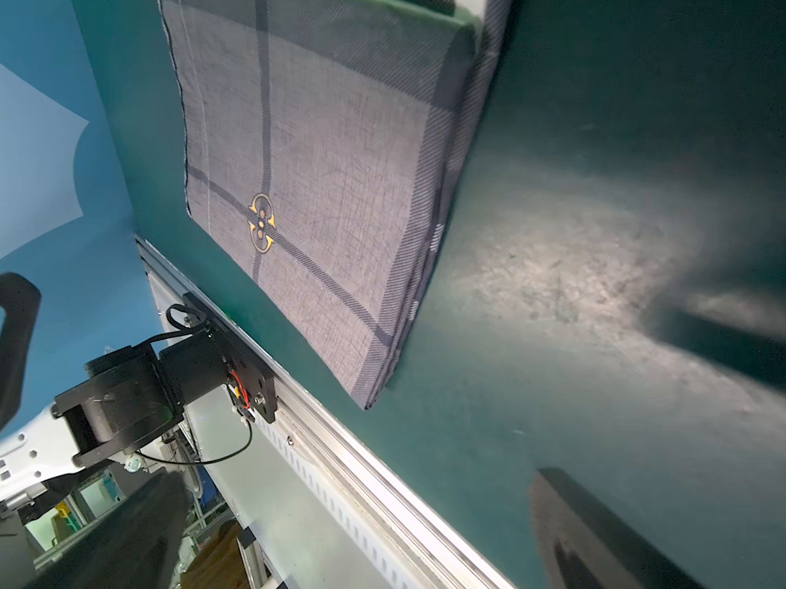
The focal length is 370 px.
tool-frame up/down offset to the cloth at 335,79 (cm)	up by 10
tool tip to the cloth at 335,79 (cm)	16
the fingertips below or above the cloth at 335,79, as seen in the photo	below
